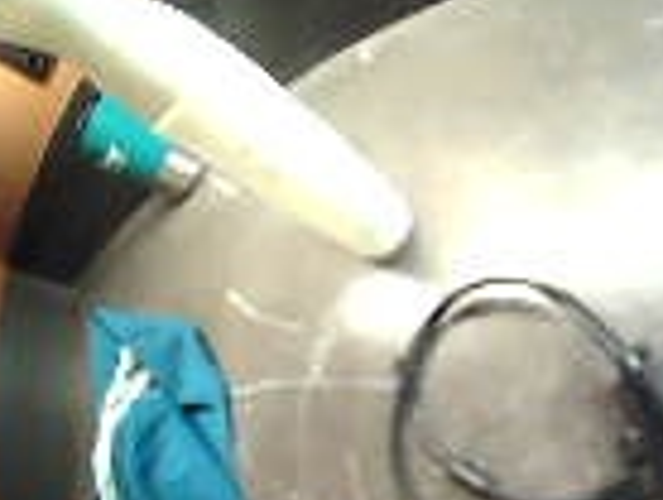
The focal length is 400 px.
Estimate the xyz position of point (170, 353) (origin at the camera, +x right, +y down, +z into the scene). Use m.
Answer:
(-0.163, 0.098, 0.366)

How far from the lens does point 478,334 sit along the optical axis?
8.03 inches

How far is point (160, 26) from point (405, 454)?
0.801 feet

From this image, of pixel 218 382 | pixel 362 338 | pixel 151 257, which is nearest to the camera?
pixel 362 338

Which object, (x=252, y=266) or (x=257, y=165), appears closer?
(x=257, y=165)

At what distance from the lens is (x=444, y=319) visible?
0.218 metres

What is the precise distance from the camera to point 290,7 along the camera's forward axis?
35.1cm

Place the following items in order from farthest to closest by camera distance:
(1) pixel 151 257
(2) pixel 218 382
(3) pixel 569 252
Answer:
(1) pixel 151 257 → (2) pixel 218 382 → (3) pixel 569 252

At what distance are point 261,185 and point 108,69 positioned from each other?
3.72 inches

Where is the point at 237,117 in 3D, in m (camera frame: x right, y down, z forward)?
(-0.043, -0.060, 0.170)

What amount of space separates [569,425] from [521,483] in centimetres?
3.9

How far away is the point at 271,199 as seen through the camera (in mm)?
210

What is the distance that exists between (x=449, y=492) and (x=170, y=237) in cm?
47.9

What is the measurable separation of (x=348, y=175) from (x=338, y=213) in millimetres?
22

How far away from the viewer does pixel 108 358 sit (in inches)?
14.70

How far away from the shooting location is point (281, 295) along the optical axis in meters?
0.321

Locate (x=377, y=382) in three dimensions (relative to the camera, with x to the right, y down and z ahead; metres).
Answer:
(0.027, 0.080, 0.230)

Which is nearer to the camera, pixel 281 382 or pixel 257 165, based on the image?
pixel 257 165

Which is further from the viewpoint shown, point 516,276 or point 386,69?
point 386,69

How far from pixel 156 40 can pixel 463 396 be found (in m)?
0.226

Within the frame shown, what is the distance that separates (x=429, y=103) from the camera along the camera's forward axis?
0.943ft

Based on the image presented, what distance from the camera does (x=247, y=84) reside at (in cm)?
16.9

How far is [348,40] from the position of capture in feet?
1.244
